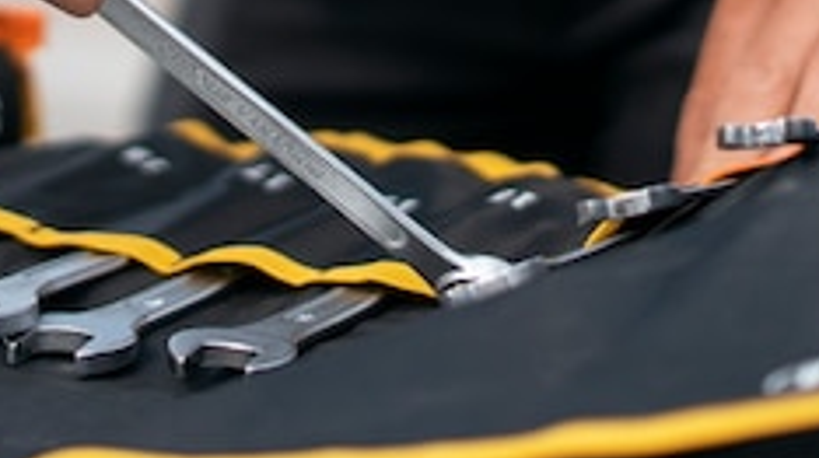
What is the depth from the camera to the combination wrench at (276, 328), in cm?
75.0
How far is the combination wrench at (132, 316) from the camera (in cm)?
76.9
